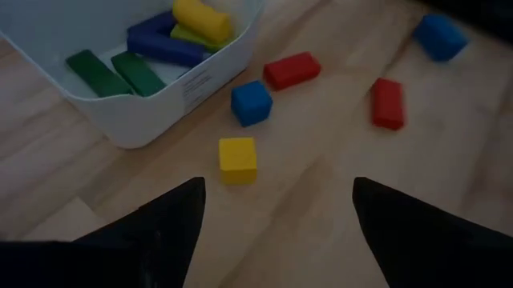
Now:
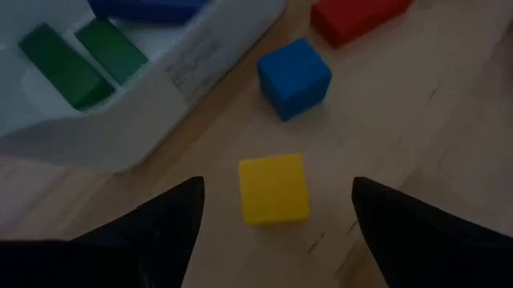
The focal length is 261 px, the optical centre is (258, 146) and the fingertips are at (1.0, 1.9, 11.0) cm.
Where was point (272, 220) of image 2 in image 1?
[237, 169]
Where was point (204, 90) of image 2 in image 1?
[195, 104]
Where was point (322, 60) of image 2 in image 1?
[268, 94]
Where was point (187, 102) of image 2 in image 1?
[185, 108]
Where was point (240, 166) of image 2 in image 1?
[220, 141]
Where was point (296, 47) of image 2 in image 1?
[254, 85]
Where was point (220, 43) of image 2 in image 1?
[212, 77]
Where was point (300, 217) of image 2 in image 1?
[253, 168]
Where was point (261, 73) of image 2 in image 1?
[233, 96]
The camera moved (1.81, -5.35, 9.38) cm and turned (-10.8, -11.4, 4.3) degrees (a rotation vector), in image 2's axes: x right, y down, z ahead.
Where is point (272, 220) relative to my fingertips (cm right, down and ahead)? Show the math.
In image 1: (237, 169)
Lens distortion: small
Corrected for the turn = (237, 169) rotated by (10.8, 11.4, -4.3) degrees = (289, 119)
Shift in y = 119 - 220 = -101 px
Pixels from centre = 119 - 146 = -27 px
Depth = (focal length × move down - pixels from centre × move ahead) / shift = (261 × (-5.35) - (-27) × 9.38) / (-101) = (-1396.35 - (-253.26)) / (-101) = -1143.09 / (-101) = 11.3 cm
Right of the camera = (x - centre x) × depth / focal length = (272 - 258) × 11.3 / 261 = 0.6 cm
Down from the camera = (y - centre y) × depth / focal length = (220 - 146) × 11.3 / 261 = 3.2 cm
From the fingertips = (right, down, depth) - fingertips = (0.6, 3.2, 11.3) - (1.0, 1.9, 11.0) = (-0.4, 1.3, 0.3) cm
Between the fingers? maybe
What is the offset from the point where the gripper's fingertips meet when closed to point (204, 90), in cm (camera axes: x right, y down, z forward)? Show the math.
In image 1: (195, 104)
Lens distortion: small
Corrected for the turn = (195, 104) rotated by (10.8, 11.4, -4.3) degrees = (242, 56)
Shift in x = 242 - 204 = 38 px
Pixels from centre = 242 - 258 = -16 px
Depth = (focal length × move right - pixels from centre × move ahead) / shift = (261 × 1.81 - (-16) × 9.38) / 38 = (472.41 - (-150.08)) / 38 = 622.49 / 38 = 16.4 cm
Right of the camera = (x - centre x) × depth / focal length = (204 - 258) × 16.4 / 261 = -3.4 cm
Down from the camera = (y - centre y) × depth / focal length = (90 - 146) × 16.4 / 261 = -3.5 cm
From the fingertips = (right, down, depth) - fingertips = (-3.4, -3.5, 16.4) - (1.0, 1.9, 11.0) = (-4.4, -5.4, 5.4) cm
Between the fingers? no
